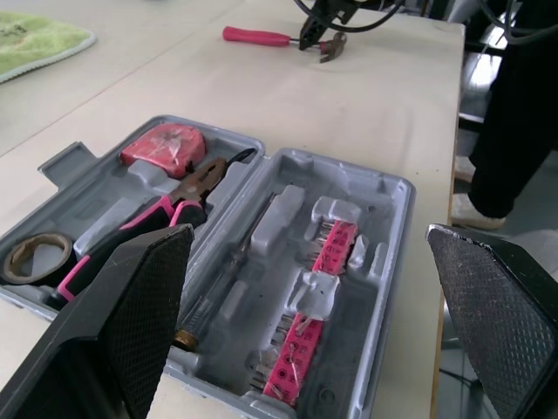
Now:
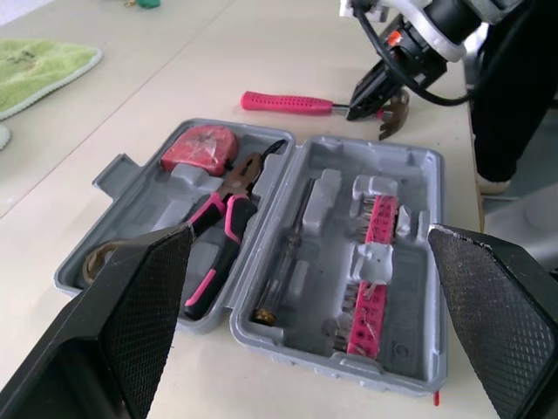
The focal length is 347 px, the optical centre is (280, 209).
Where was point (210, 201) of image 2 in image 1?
[159, 203]
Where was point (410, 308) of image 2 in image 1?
[346, 350]
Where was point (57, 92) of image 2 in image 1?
[39, 71]
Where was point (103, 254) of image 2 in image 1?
[33, 246]
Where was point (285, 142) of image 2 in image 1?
[254, 151]
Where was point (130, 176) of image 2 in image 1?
[83, 167]
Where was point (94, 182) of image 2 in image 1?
[40, 168]
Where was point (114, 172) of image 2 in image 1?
[65, 160]
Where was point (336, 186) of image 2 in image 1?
[296, 205]
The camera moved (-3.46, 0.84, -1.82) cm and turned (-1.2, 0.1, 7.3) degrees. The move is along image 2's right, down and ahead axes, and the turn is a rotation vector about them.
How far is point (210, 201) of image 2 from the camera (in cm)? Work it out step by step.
Same point in image 1: (159, 203)
Lens distortion: small
Corrected for the turn = (159, 203) rotated by (1.2, -0.1, -7.3) degrees = (158, 211)
Disparity in x = 158 - 210 = -52 px
Pixels from centre = 158 - 280 = -122 px
Depth = (focal length * move right - pixels from centre * move ahead) / disparity = (347 * (-3.46) - (-122) * (-1.82)) / (-52) = (-1200.62 - 222.04) / (-52) = -1422.66 / (-52) = 27.4 cm
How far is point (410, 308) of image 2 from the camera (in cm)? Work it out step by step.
Same point in image 1: (346, 350)
Lens distortion: small
Corrected for the turn = (346, 350) rotated by (1.2, -0.1, -7.3) degrees = (362, 332)
Disparity in x = 362 - 410 = -48 px
Pixels from centre = 362 - 280 = 82 px
Depth = (focal length * move right - pixels from centre * move ahead) / disparity = (347 * (-3.46) - 82 * (-1.82)) / (-48) = (-1200.62 - (-149.24)) / (-48) = -1051.38 / (-48) = 21.9 cm
